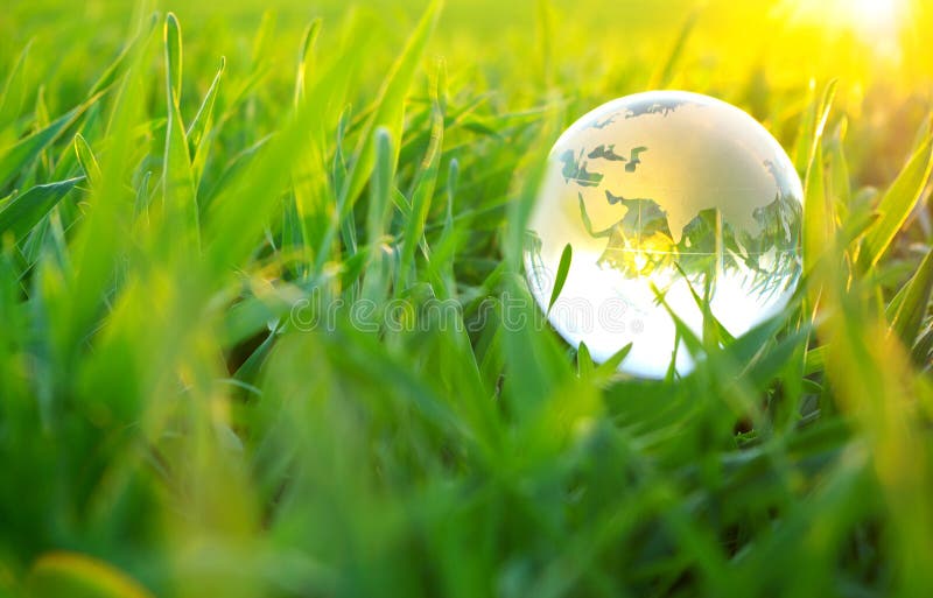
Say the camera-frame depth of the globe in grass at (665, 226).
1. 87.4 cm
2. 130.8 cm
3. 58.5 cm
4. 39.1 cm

4

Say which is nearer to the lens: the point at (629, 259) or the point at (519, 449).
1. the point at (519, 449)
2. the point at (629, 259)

1

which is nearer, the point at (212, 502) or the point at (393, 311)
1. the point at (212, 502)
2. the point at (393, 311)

1

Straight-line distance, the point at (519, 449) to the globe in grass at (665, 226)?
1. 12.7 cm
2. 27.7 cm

1

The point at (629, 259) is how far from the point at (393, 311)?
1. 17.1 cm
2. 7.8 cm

2

